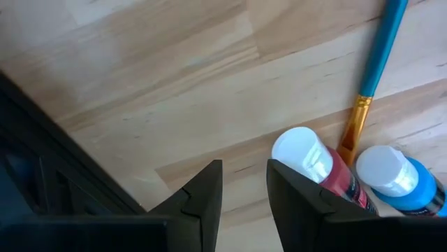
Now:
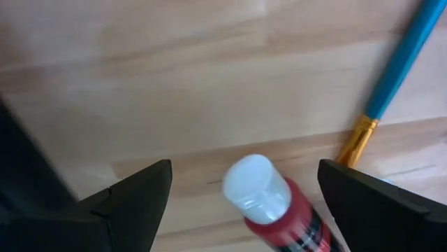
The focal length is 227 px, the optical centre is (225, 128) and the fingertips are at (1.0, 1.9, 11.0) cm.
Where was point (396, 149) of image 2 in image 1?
[398, 116]
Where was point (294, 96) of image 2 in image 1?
[294, 89]
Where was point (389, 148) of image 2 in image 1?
[391, 117]
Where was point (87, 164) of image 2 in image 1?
[136, 172]
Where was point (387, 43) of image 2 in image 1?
[367, 30]
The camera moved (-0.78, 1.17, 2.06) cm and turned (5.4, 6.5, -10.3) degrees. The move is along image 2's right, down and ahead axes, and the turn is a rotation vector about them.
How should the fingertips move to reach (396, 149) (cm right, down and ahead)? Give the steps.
Same point in image 1: (398, 116)
Lens distortion: small
Without the rotation = (398, 116) rotated by (-5.4, -6.5, 10.3) degrees = (359, 164)
Parallax in x = 359 - 396 = -37 px
Pixels from centre = 359 - 225 = 134 px
Depth = (focal length · move right - pixels from centre · move ahead) / parallax = (227 · (-0.78) - 134 · 2.06) / (-37) = (-177.06 - 276.04) / (-37) = -453.1 / (-37) = 12.2 cm
Right of the camera = (x - centre x) · depth / focal length = (396 - 225) · 12.2 / 227 = 9.2 cm
Down from the camera = (y - centre y) · depth / focal length = (149 - 128) · 12.2 / 227 = 1.1 cm
From the fingertips = (right, down, depth) - fingertips = (9.2, 1.1, 12.2) - (1.0, 1.9, 11.0) = (8.2, -0.8, 1.2) cm
Would closing now pinch that exact spot? no
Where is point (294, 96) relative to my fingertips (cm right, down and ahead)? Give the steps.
Same point in image 1: (294, 89)
Lens distortion: small
Without the rotation = (294, 89) rotated by (-5.4, -6.5, 10.3) degrees = (270, 122)
Parallax in y = 122 - 96 = 26 px
Pixels from centre = 122 - 128 = -6 px
Depth = (focal length · move down - pixels from centre · move ahead) / parallax = (227 · 1.17 - (-6) · 2.06) / 26 = (265.59 - (-12.36)) / 26 = 277.95 / 26 = 10.7 cm
Right of the camera = (x - centre x) · depth / focal length = (294 - 225) · 10.7 / 227 = 3.3 cm
Down from the camera = (y - centre y) · depth / focal length = (96 - 128) · 10.7 / 227 = -1.5 cm
From the fingertips = (right, down, depth) - fingertips = (3.3, -1.5, 10.7) - (1.0, 1.9, 11.0) = (2.3, -3.4, -0.3) cm
Would closing now pinch that exact spot? no
